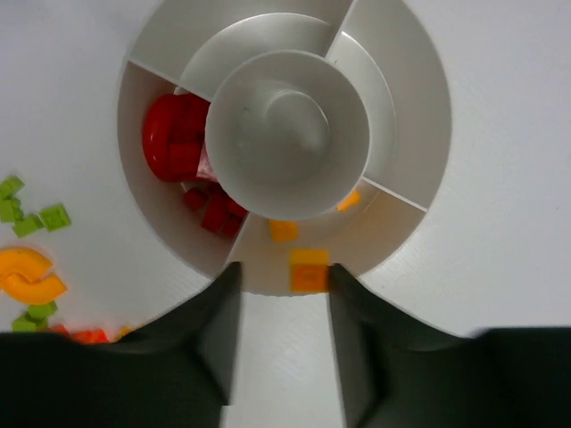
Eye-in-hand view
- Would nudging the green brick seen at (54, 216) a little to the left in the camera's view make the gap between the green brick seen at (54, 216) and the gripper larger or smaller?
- larger
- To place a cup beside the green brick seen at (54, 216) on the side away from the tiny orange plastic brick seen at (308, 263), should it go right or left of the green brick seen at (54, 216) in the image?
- left
